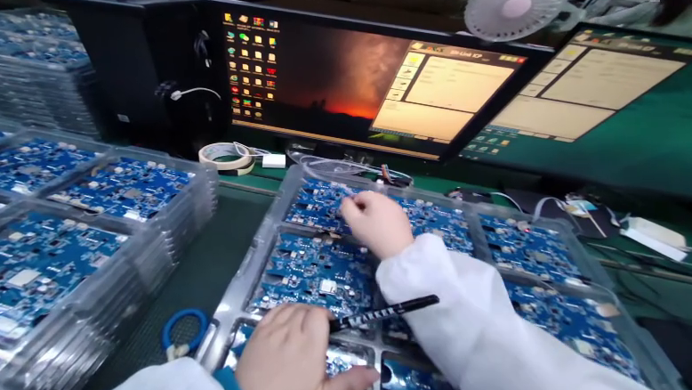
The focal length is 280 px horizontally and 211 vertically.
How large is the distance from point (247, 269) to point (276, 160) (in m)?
0.29

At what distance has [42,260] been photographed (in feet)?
0.85

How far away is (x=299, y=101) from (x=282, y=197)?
0.714 ft

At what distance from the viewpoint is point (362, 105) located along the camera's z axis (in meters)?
0.45

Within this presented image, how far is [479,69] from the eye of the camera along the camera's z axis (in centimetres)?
38.3

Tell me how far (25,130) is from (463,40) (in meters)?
0.68

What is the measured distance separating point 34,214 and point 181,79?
29.4 cm

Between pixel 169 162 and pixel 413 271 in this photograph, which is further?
pixel 169 162

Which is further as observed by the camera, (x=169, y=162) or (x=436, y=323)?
(x=169, y=162)

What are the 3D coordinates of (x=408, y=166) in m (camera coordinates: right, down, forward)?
(0.140, -0.088, 0.662)

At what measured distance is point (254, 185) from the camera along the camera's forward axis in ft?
1.73

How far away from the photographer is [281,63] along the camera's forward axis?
1.245ft

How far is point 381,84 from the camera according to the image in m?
0.41

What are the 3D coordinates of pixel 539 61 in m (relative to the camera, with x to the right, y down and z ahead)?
(0.254, -0.230, 0.368)

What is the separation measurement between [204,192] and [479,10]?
464 millimetres

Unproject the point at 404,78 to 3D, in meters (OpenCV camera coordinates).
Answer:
(0.089, -0.228, 0.399)

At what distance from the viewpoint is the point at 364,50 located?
357mm

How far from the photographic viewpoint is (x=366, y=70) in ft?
1.27

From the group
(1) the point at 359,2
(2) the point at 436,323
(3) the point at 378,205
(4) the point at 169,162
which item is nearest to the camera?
(2) the point at 436,323

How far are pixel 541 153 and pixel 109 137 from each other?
2.720 ft

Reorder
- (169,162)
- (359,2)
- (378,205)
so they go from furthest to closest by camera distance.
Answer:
(359,2) → (169,162) → (378,205)

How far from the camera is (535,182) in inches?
26.79
